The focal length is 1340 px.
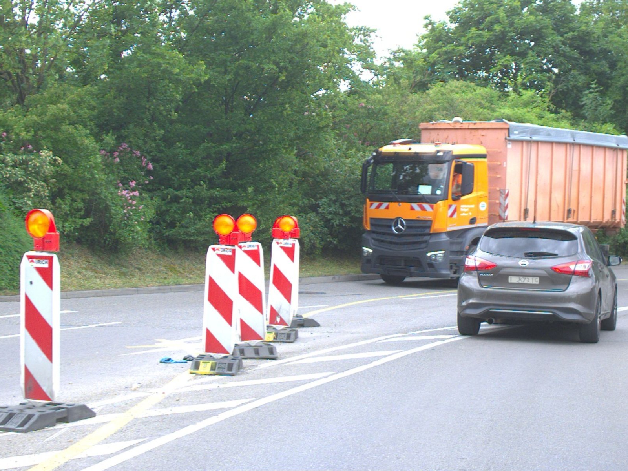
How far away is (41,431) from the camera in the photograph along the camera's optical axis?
8811 millimetres

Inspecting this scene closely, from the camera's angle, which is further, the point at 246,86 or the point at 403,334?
the point at 246,86

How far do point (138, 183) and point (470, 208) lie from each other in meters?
7.31

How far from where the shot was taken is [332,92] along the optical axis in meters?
33.6

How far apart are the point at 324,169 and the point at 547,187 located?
5.54 m

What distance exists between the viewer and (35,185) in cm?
2471

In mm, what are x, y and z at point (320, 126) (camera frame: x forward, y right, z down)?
(32044, 163, -2572)

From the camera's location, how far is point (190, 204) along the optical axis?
29.9 meters

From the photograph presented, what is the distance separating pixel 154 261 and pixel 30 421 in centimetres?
1978

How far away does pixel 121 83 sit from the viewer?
28.6m

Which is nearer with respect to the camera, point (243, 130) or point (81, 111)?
point (81, 111)

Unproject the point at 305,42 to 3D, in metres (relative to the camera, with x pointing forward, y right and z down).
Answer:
(30.12, -0.20, -4.28)

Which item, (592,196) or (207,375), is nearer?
(207,375)

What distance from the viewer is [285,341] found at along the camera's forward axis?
15.8m

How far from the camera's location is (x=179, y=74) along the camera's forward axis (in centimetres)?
2698

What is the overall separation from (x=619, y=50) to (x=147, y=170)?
27678 mm

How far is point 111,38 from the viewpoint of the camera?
97.1ft

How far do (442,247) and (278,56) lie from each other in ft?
18.4

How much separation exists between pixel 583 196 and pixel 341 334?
18432 mm

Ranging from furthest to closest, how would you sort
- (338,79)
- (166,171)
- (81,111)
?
1. (338,79)
2. (166,171)
3. (81,111)

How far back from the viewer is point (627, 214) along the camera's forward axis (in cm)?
3590

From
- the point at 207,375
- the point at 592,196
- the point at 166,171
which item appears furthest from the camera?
the point at 592,196

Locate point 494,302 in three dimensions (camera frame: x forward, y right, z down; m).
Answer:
(16.27, 2.18, 0.80)
